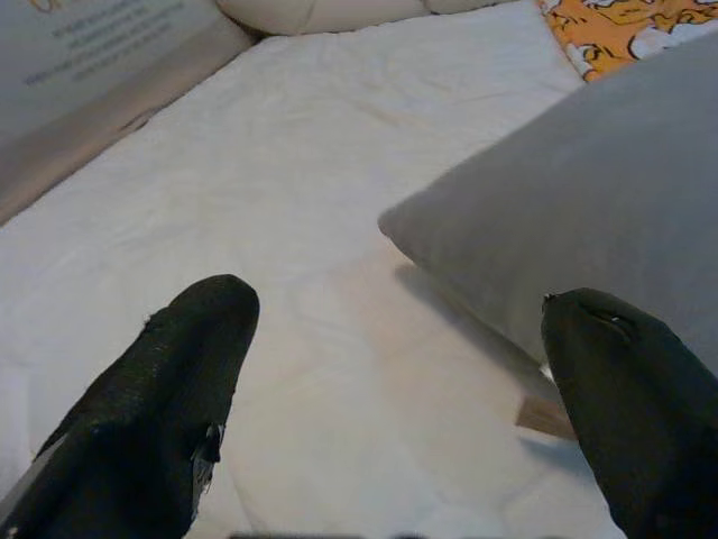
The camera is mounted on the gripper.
Tell me which of the spot at (559, 175) and the spot at (341, 27) sits nearer to the lens.
Answer:
spot at (559, 175)
Tell me which of the spot at (449, 213) and the spot at (632, 492) is more distant from the lens.
Answer:
spot at (449, 213)
is the camera less than 100 millimeters away from the spot at (268, 400)
Answer:
no
Distance, the spot at (268, 400) to the spot at (449, 213)? I need it in millimetres. Leave out the unit.
Answer:
179
What's the z-distance of the spot at (229, 134) from the camera? I need it in millimetres. Leave out the unit.
Answer:
701
